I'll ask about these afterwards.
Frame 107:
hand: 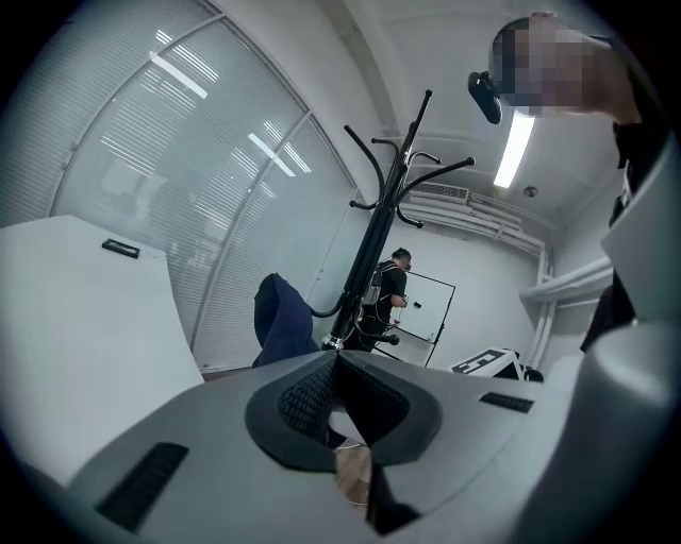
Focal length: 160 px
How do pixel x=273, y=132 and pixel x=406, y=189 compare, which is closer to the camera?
Pixel x=273, y=132 and pixel x=406, y=189 differ in depth, and the closer of them is pixel x=406, y=189.
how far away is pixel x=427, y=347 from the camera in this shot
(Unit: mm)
As far as I can tell, pixel x=427, y=347 is 2048 mm from the camera.
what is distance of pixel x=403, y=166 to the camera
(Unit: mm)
The camera sees pixel x=403, y=166 at a depth of 258 mm.
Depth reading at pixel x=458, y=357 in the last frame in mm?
As far as I can tell, pixel x=458, y=357 in the last frame is 1891 mm from the camera.
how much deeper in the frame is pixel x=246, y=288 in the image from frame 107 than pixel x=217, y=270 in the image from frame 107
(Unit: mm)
The depth gap between pixel x=217, y=270 in the image from frame 107 and the farther pixel x=246, y=288 in the image from frame 107 is 219 mm.
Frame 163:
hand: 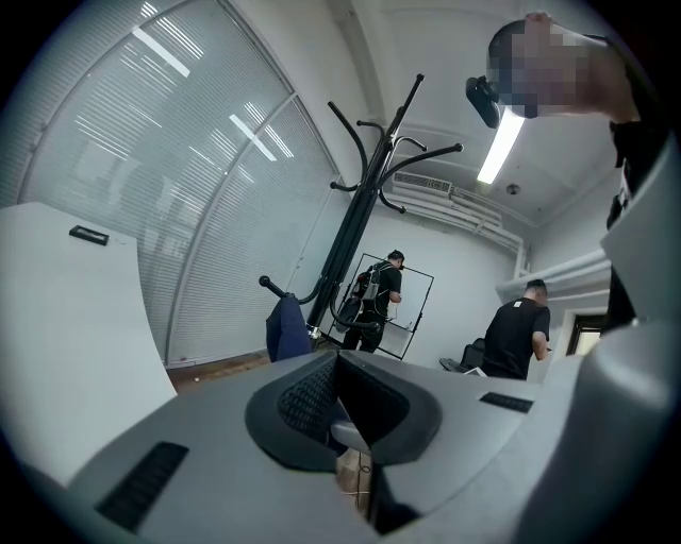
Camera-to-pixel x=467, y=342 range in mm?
The camera sees pixel x=467, y=342 at a depth of 2022 mm.
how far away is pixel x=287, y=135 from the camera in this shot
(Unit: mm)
Pixel x=287, y=135 sits 996 mm from the camera.
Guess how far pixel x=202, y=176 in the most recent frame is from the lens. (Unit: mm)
The estimated depth of pixel x=202, y=176 in the most recent frame from the camera is 664 mm.
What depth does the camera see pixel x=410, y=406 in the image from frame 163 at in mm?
The distance between the camera and pixel x=410, y=406 in the image from frame 163 comes out to 49 mm.
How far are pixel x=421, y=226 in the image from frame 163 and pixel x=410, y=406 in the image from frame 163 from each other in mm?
The actual distance between pixel x=421, y=226 in the image from frame 163 and pixel x=410, y=406 in the image from frame 163 is close to 3014 mm.
